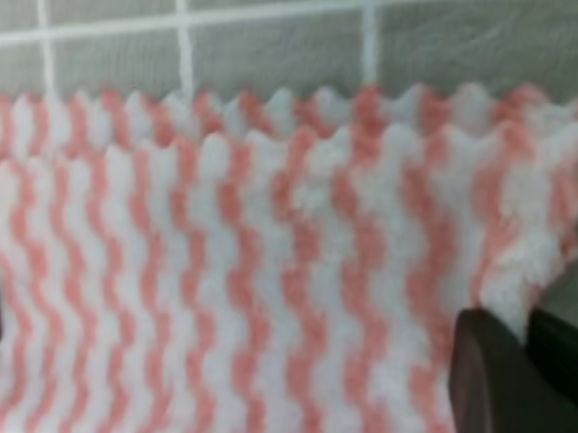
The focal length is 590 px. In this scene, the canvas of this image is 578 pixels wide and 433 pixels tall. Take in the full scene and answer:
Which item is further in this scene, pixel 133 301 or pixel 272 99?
pixel 133 301

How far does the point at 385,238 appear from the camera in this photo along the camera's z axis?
0.434 feet

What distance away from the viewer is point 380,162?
0.130 meters

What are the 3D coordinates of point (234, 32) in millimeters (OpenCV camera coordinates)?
(-13, -44, 141)

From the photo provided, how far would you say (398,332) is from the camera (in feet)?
0.441

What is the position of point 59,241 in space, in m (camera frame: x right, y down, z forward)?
(-0.069, 0.008, 0.177)

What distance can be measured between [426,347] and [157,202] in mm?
78

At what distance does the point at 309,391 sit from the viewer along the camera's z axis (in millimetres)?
146

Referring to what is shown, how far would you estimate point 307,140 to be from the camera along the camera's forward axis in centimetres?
13.8

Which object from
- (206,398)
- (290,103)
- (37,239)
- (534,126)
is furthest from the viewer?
(37,239)

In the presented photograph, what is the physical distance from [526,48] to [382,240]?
0.048 meters

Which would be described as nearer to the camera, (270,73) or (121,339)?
(270,73)

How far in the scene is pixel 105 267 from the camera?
17.0 centimetres

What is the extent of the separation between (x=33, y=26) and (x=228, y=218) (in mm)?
82

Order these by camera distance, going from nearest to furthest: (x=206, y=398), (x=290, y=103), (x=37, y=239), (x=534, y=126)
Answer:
(x=534, y=126), (x=290, y=103), (x=206, y=398), (x=37, y=239)

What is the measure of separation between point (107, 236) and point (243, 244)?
0.148 ft

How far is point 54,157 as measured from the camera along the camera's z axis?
173mm

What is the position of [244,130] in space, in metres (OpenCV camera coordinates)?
(-0.011, -0.021, 0.145)

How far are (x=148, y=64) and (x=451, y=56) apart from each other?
0.077 m

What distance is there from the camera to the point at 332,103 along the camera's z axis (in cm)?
13.4

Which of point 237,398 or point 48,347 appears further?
point 48,347

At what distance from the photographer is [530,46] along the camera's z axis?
0.114 meters

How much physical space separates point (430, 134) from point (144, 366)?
10.2cm
